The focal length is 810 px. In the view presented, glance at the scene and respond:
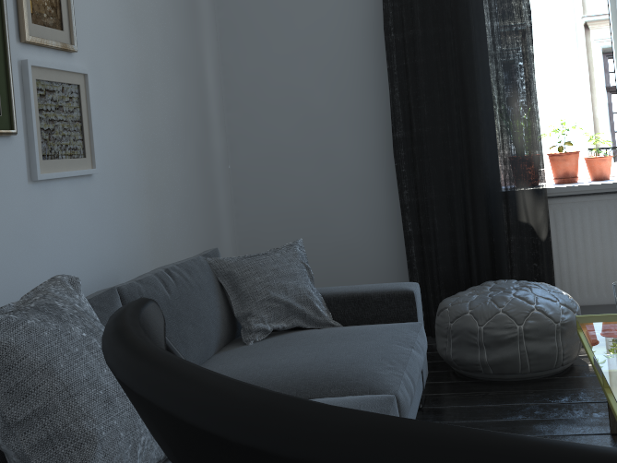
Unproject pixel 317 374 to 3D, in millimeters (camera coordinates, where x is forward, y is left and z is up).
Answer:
(2580, -29, -439)

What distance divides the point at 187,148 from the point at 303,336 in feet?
4.66

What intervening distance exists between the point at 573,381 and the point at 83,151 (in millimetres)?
2238

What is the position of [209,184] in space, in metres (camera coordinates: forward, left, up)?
(4.43, 0.54, 0.25)

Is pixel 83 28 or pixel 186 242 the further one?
pixel 186 242

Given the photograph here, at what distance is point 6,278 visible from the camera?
258 centimetres

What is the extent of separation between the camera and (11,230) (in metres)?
2.62

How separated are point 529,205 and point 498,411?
140 cm

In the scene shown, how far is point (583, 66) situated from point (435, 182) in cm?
124

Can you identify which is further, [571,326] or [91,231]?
[571,326]

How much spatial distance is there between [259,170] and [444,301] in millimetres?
1441

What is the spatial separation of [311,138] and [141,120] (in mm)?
1285

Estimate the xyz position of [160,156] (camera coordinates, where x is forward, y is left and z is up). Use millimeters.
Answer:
(3786, 691, 351)

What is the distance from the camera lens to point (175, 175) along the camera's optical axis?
3.96 meters

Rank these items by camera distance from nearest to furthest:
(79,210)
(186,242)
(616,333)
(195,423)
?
(195,423) → (79,210) → (186,242) → (616,333)

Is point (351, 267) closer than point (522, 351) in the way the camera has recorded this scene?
No

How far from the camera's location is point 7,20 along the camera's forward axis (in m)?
2.59

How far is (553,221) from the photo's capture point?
442 cm

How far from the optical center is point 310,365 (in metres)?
2.67

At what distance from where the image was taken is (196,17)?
4.37m

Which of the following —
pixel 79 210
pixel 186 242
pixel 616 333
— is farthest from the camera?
pixel 616 333

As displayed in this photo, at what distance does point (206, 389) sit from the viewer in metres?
0.26

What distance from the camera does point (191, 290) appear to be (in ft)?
9.76
